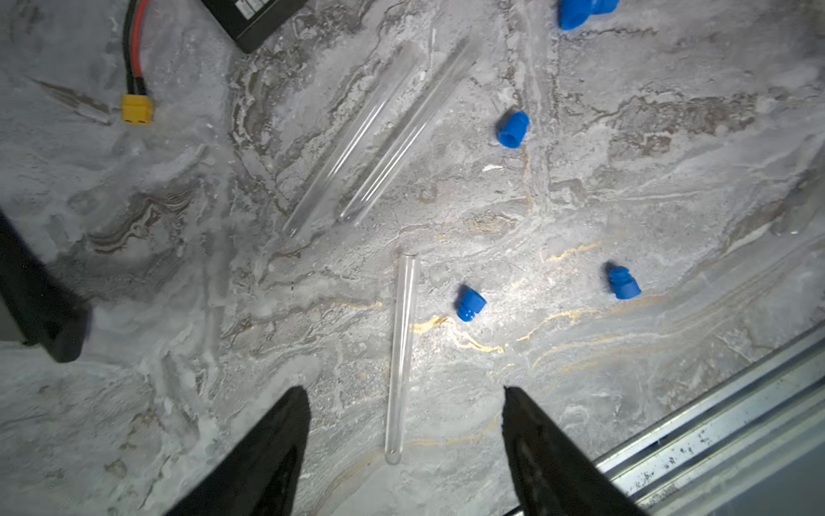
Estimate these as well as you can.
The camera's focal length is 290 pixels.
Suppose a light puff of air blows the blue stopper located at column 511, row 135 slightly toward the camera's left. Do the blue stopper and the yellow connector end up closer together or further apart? closer together
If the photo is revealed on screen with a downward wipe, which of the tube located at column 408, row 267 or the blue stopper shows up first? the blue stopper
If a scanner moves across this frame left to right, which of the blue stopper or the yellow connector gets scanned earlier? the yellow connector
